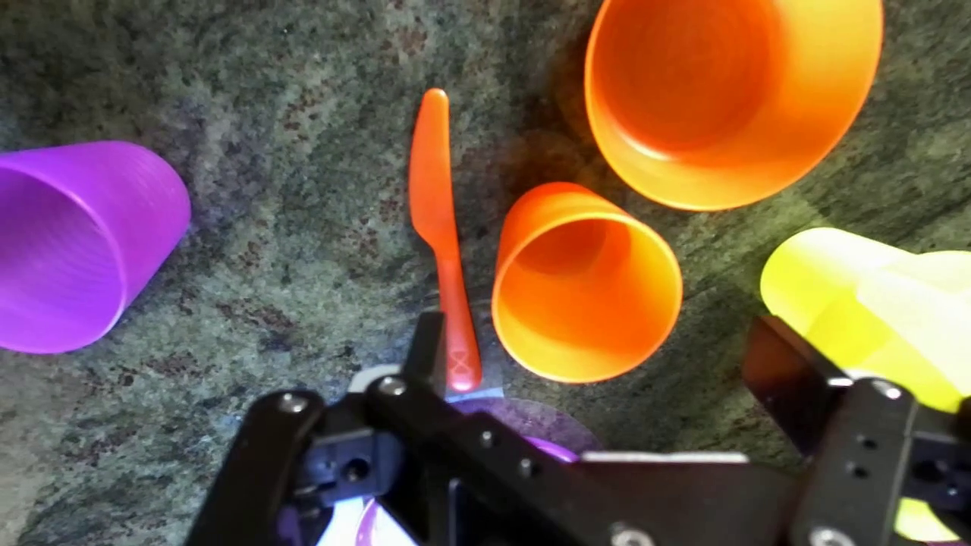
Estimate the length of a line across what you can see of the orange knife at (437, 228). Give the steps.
True size ~ 16.8 cm
Endpoints: (422, 99), (458, 393)
Size in pixels = sqrt((458 - 422)**2 + (393 - 99)**2) = 296 px
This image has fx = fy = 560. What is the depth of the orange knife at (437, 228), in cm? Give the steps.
Depth = focal length * true size / size in pixels = 560 * 16.8 / 296 = 31.8 cm
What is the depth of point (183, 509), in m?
0.370
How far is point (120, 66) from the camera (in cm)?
25.4
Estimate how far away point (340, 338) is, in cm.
32.1
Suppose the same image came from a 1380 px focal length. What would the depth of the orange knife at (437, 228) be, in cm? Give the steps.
Depth = focal length * true size / size in pixels = 1380 * 16.8 / 296 = 78.3 cm
